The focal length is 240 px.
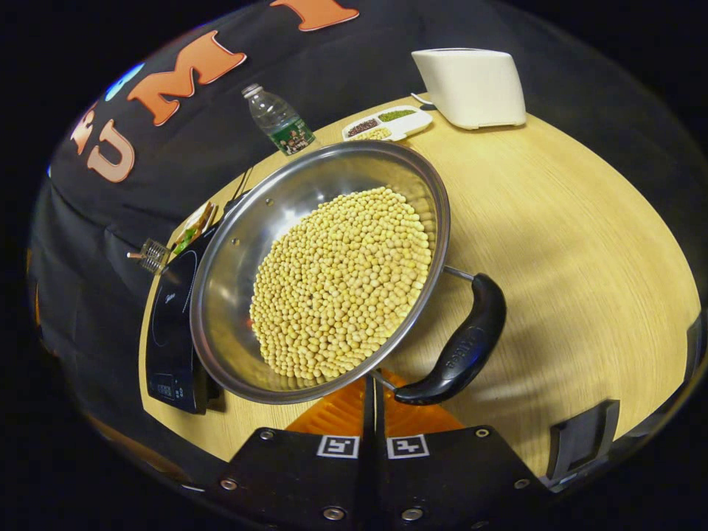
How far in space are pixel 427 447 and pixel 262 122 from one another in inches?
15.92

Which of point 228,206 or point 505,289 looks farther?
point 228,206

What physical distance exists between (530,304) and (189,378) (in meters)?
0.343

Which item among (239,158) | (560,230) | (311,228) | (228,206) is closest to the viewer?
(560,230)

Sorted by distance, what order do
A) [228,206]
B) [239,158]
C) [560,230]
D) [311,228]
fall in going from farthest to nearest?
[239,158] → [228,206] → [311,228] → [560,230]

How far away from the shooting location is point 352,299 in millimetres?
183

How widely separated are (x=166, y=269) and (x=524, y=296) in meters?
0.574

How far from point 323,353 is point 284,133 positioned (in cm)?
32.7

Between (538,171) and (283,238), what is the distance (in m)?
0.299

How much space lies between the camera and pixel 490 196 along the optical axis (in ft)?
0.658

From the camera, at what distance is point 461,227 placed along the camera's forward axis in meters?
0.197

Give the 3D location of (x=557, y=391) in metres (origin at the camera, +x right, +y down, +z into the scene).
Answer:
(0.131, 0.088, 0.093)

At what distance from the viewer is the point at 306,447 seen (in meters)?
0.056

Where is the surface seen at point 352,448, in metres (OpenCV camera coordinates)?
(-0.002, 0.066, 0.056)

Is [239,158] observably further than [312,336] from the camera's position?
Yes

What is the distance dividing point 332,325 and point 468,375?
11.5 cm

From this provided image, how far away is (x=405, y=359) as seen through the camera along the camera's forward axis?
15.8 centimetres

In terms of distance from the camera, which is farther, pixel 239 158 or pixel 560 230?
pixel 239 158

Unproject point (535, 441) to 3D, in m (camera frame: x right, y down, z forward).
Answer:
(0.116, 0.124, 0.078)

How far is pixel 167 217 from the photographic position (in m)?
0.683

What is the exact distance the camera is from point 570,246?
0.139 metres

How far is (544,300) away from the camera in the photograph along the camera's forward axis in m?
0.132

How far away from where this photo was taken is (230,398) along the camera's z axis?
0.208m
